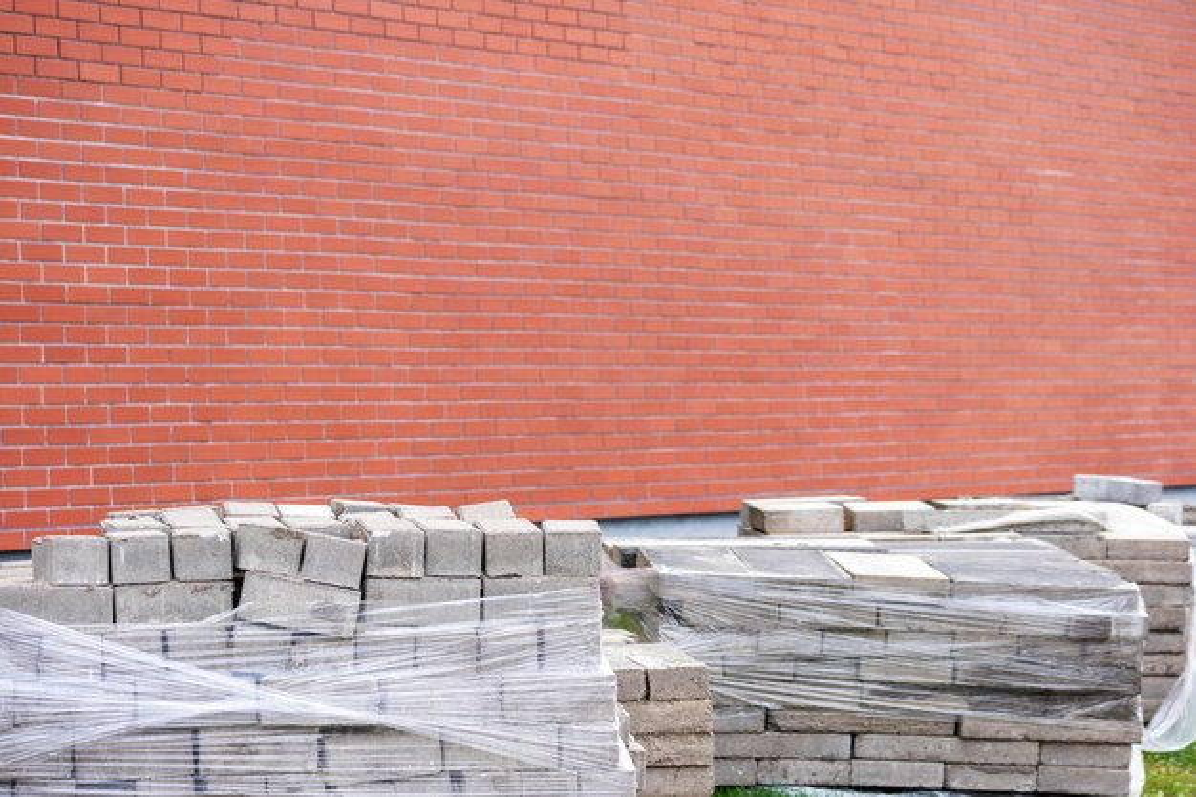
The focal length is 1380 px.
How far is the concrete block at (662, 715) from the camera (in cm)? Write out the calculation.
Opposite edges: (629, 718), (712, 716)
True size ≈ 33.7 cm
Apparent size = √((712 − 629)² + (718 − 716)²) = 83 px
Distance = focal length × true size / apparent size = 1380 × 33.7 / 83 = 560.3 cm
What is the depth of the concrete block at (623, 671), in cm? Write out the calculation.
Opposite edges: (620, 646), (636, 701)
True size ≈ 22.9 cm
Apparent size = √((636 − 620)² + (701 − 646)²) = 57 px
Distance = focal length × true size / apparent size = 1380 × 22.9 / 57 = 554.4 cm
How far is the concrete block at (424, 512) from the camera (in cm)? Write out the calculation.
Opposite edges: (393, 511), (455, 513)
True size ≈ 24.3 cm
Apparent size = √((455 − 393)² + (513 − 511)²) = 62 px
Distance = focal length × true size / apparent size = 1380 × 24.3 / 62 = 540.9 cm
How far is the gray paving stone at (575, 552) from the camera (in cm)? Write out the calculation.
Opposite edges: (543, 546), (602, 546)
True size ≈ 21.5 cm
Apparent size = 602 − 543 = 59 px
Distance = focal length × true size / apparent size = 1380 × 21.5 / 59 = 502.9 cm
